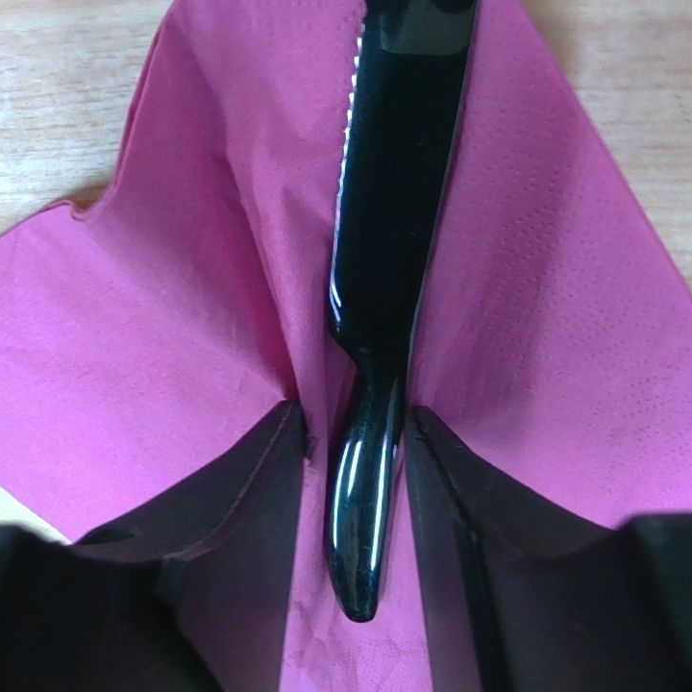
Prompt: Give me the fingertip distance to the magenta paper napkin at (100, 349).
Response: That's about 2.5 in.

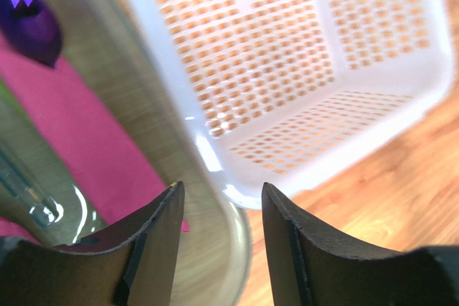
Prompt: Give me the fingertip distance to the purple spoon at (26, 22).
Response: That's about 7.2 in.

